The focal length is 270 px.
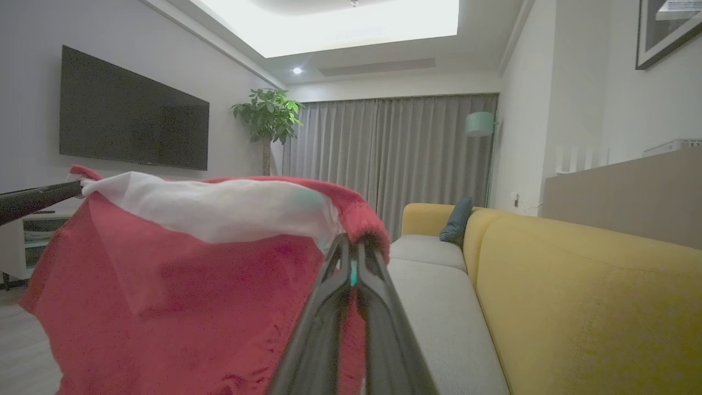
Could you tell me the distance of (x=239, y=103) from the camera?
129.50 inches

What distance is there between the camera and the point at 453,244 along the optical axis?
90.42 inches

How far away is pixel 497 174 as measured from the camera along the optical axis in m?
3.010

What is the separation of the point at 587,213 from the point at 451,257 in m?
0.853

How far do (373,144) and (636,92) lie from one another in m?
2.956

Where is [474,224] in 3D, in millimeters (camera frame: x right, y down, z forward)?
(834, 35, 1831)

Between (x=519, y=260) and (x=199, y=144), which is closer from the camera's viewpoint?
(x=519, y=260)

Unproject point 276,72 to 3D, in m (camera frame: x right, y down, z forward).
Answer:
(-1.085, -2.136, 3.896)

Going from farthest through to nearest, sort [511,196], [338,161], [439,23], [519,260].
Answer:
[338,161], [439,23], [511,196], [519,260]

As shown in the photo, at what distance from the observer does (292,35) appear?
2.934 m

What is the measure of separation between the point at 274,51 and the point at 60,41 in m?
2.094

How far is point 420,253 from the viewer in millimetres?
1801

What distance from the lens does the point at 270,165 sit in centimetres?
386.8

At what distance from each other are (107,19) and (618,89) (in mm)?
3364

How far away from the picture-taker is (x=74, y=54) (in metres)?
1.730

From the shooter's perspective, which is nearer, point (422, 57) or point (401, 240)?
point (401, 240)

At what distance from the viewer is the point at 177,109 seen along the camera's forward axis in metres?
2.492

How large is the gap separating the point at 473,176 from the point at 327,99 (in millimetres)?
2366

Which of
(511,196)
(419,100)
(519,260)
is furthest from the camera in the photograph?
(419,100)

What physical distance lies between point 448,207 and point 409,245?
3.007ft

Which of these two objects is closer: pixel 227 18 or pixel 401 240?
pixel 401 240

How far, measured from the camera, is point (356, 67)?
11.733 feet

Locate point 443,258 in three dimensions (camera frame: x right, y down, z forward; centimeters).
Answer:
(59.3, 24.7, 172.8)
